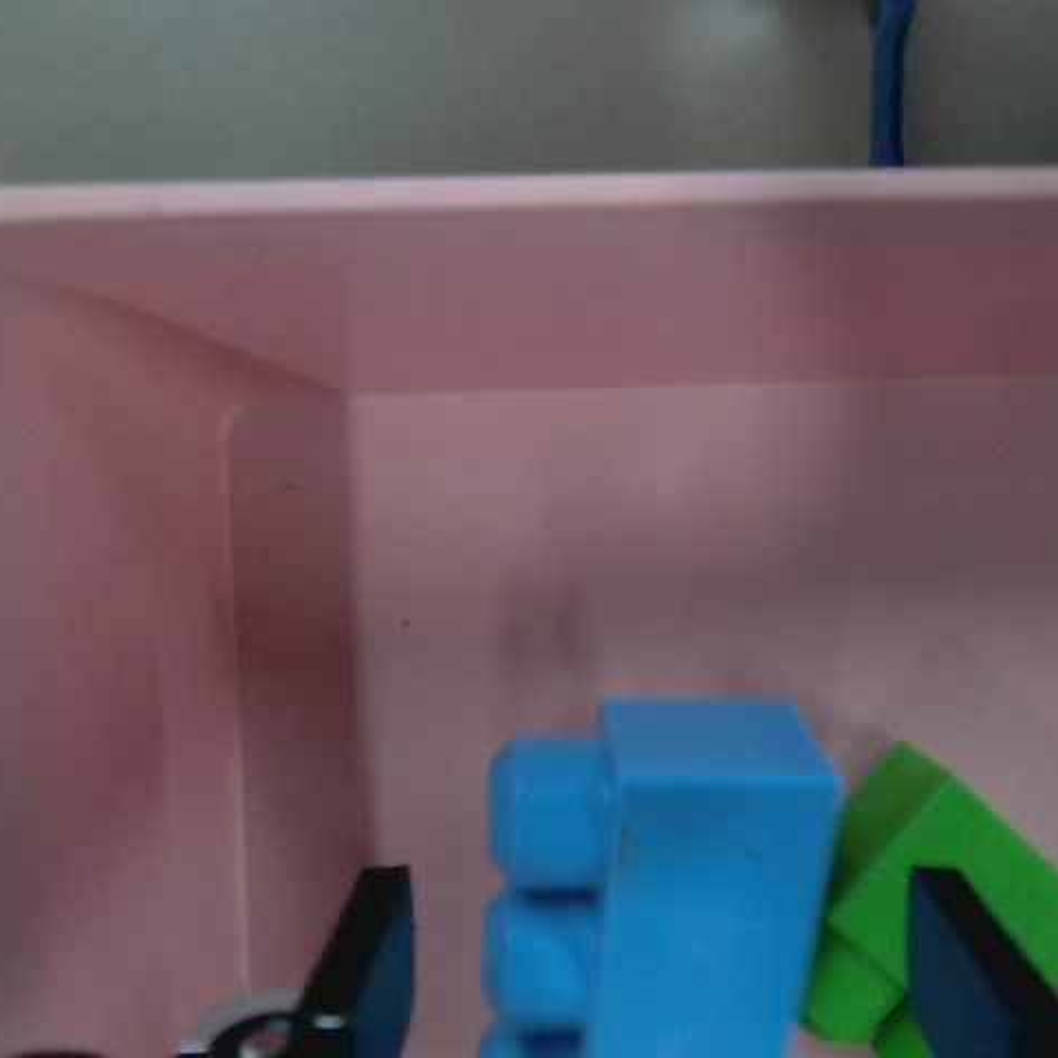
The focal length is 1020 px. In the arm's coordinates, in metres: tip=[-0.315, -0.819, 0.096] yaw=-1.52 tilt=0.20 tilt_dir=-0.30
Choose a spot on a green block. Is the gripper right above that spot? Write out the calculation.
Green block: pixel (911, 816)
Spot straight below the gripper: (670, 898)
Gap right in the picture: about 0.053 m
Gap up in the picture: about 0.003 m
Picture right, in the arm's axes = (cos(yaw), sin(yaw)) = (cos(-1.52), sin(-1.52)) = (0.051, -0.999)
Picture up, in the arm's axes = (-sin(yaw), cos(yaw)) = (0.999, 0.051)
Move = gap right * picture right + gap up * picture up = 0.053 * (0.051, -0.999) + 0.003 * (0.999, 0.051) = (0.006, -0.053) m
Goal = tip + move = (-0.315, -0.819) + (0.006, -0.053) = (-0.309, -0.872) m
Length of the move = sqrt(0.006^2 + (-0.053)^2) = 0.053 m
Lined up (within 0.02 m)? 0.053 >= 0.02, so no
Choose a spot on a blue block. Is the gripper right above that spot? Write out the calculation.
Blue block: pixel (662, 847)
Spot straight below the gripper: (670, 898)
Gap right in the picture: about -0.002 m
Gap up in the picture: about 0.008 m
Picture right, in the arm's axes = (cos(yaw), sin(yaw)) = (cos(-1.52), sin(-1.52)) = (0.051, -0.999)
Picture up, in the arm's axes = (-sin(yaw), cos(yaw)) = (0.999, 0.051)
Move = gap right * picture right + gap up * picture up = -0.002 * (0.051, -0.999) + 0.008 * (0.999, 0.051) = (0.008, 0.002) m
Goal = tip + move = (-0.315, -0.819) + (0.008, 0.002) = (-0.307, -0.817) m
Length of the move = sqrt(0.008^2 + 0.002^2) = 0.008 m
Lined up (within 0.02 m)? 0.008 < 0.02, so yes
